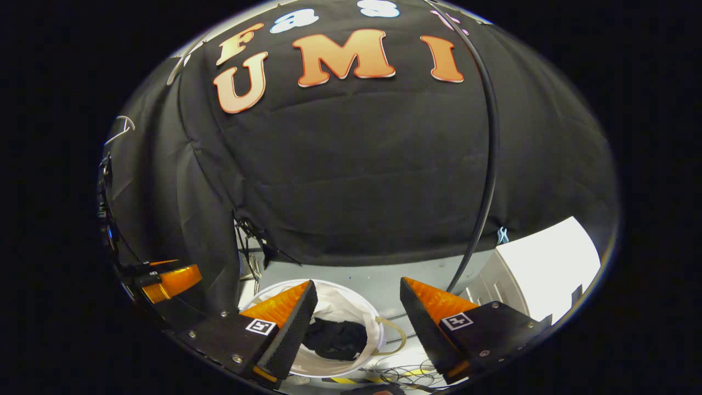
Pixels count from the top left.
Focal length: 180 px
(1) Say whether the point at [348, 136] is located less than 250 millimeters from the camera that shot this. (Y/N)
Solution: N.
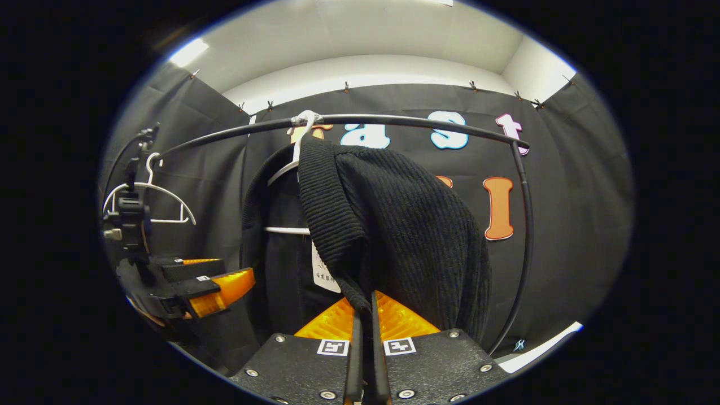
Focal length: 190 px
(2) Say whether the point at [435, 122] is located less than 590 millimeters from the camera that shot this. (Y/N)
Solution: Y.
